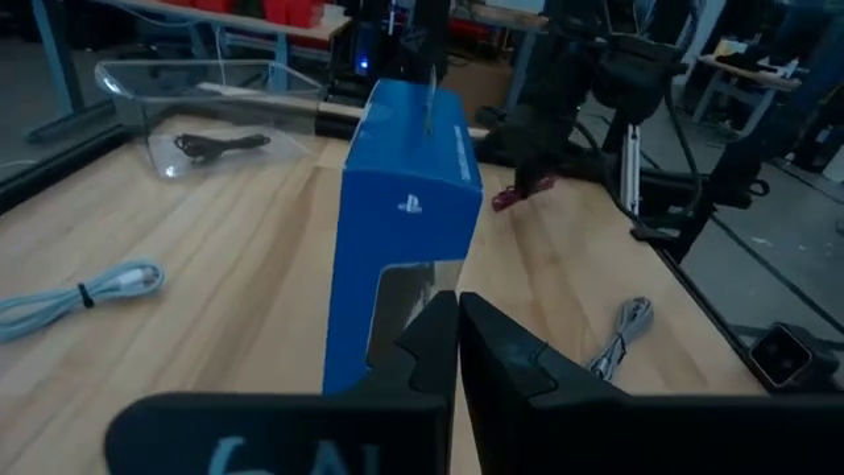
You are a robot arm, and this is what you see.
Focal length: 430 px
Question: How much should the claw move across and up or down to aim at the blue controller box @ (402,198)?
Answer: left: 21 millimeters; up: 7 millimeters

Question: How far in front of the end effector tip, along its axis, is the blue controller box?
Answer: 93 millimeters

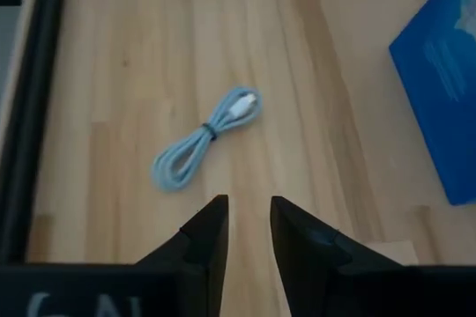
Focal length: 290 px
Question: How far in front of the end effector tip, along its axis, is the black frame rail @ (19,132)?
Answer: 125 millimeters

